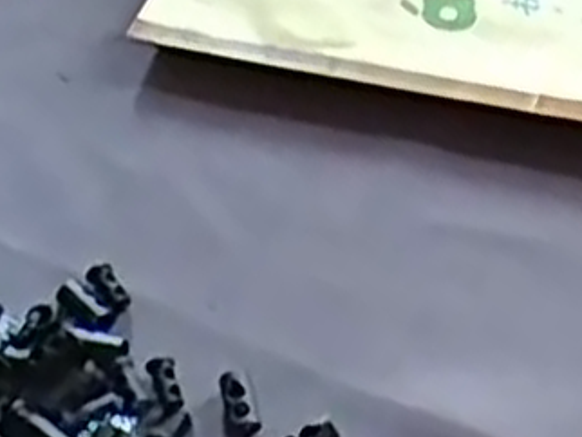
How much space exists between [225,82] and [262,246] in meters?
0.07

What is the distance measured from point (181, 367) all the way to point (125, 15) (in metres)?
0.15

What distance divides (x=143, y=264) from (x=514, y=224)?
117 millimetres

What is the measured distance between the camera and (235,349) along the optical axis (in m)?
0.39

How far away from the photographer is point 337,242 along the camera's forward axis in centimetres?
41.6

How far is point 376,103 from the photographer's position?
437 millimetres

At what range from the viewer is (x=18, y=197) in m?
0.43

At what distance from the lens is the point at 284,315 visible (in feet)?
1.30

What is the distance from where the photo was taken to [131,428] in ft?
1.21

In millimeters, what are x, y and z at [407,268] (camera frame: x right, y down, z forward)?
(37, 16, 407)

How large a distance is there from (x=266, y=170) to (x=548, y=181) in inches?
3.68

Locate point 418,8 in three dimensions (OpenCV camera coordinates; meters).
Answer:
(0.045, -0.076, 0.458)

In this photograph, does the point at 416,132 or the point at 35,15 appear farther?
the point at 35,15

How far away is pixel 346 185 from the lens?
0.43 m

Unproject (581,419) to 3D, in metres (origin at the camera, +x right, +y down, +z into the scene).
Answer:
(0.082, 0.058, 0.365)

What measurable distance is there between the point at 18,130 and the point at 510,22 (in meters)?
0.17

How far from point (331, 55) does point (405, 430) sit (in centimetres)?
14.3

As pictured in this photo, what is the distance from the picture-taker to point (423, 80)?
17.11 inches

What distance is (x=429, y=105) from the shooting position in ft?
1.42
